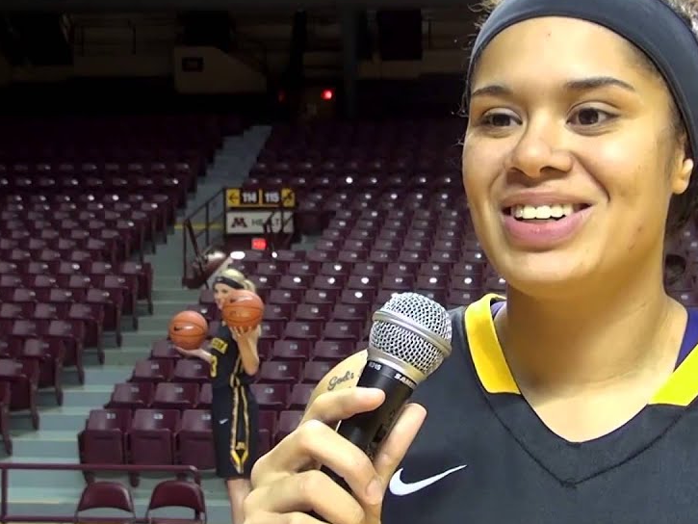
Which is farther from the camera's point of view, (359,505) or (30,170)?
(30,170)

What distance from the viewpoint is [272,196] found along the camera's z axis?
12.9 metres

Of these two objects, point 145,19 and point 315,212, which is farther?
point 145,19

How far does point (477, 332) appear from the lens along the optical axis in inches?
53.0

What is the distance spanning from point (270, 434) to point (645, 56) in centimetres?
631

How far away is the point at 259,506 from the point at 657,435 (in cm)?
45

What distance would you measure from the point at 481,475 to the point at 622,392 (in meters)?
0.20

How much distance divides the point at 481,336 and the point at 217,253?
11.0 metres

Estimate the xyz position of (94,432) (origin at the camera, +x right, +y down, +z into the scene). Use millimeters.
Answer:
(-1788, 1205, 7508)

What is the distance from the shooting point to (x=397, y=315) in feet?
3.99

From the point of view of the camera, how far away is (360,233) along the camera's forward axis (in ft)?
38.1

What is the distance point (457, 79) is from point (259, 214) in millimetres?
8347

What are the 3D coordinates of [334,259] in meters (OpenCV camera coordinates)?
(-0.15, -0.02, 10.83)

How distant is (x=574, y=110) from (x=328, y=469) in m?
0.48

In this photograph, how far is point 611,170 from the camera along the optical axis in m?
1.15

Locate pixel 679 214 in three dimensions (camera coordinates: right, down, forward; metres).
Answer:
(0.44, -0.06, 1.36)

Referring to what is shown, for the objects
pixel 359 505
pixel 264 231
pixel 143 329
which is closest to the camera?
pixel 359 505

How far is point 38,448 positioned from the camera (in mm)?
8231

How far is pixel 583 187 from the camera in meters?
1.15

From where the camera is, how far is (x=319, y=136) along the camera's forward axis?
15759mm

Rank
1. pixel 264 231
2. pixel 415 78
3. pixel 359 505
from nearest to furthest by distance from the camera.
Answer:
1. pixel 359 505
2. pixel 264 231
3. pixel 415 78

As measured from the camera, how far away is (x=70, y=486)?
7.62 metres

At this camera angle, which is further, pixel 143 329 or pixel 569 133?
pixel 143 329
